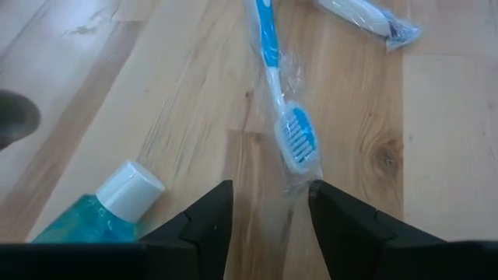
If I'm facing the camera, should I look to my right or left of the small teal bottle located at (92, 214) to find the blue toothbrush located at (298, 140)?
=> left
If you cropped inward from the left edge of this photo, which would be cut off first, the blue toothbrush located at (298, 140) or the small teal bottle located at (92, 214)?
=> the small teal bottle
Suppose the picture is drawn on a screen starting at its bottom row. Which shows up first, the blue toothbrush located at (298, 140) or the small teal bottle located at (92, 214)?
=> the small teal bottle
